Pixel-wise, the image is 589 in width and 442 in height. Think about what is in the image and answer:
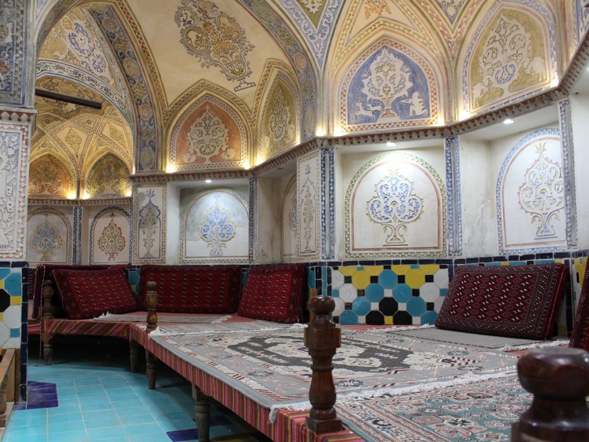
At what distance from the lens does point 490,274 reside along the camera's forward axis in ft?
18.4

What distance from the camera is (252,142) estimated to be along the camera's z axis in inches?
340

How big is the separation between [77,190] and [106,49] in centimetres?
507

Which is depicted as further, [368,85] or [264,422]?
[368,85]

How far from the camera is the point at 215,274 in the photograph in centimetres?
825

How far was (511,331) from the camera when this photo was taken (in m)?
4.97

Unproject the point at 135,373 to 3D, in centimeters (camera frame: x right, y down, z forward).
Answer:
(-200, 191, 670)

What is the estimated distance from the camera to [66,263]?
12.0 m

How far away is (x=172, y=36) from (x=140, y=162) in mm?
2158

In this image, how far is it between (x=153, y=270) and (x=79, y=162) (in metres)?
5.28

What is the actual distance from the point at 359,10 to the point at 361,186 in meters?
2.16

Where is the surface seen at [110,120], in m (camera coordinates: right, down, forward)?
(-3.90, -2.14, 11.27)

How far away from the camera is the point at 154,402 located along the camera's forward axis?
5180mm

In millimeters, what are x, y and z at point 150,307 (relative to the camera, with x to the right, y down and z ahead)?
(-1562, 936, 5786)

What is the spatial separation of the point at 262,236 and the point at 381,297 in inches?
100

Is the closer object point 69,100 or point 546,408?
point 546,408

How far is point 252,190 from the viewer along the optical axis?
8.54 meters

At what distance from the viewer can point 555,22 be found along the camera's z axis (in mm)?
5221

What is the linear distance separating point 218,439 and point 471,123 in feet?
14.2

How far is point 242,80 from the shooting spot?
327 inches

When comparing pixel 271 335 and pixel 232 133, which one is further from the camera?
pixel 232 133

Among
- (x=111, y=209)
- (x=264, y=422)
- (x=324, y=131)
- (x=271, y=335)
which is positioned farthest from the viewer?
(x=111, y=209)

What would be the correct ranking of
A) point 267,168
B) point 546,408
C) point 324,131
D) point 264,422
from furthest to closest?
point 267,168 → point 324,131 → point 264,422 → point 546,408
